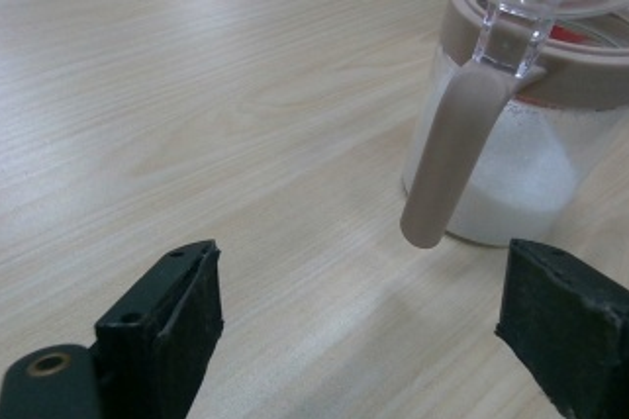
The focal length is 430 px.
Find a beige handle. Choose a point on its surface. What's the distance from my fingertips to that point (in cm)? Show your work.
Where the fingertips would meet: at (365, 263), depth ≈ 11.4 cm
Beige handle: at (481, 87), depth ≈ 12.4 cm
Ahead = object depth − fingertip depth = 12.4 − 11.4 = 1.0 cm
Right of the fingertips ≈ 3.5 cm
Down from the fingertips ≈ -5.1 cm
Total distance = √(ahead² + right² + down²) = √(1.0² + 3.5² + (-5.1)²) = 6.3 cm
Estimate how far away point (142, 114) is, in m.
0.246
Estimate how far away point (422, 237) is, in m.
0.161
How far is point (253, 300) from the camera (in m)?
0.172
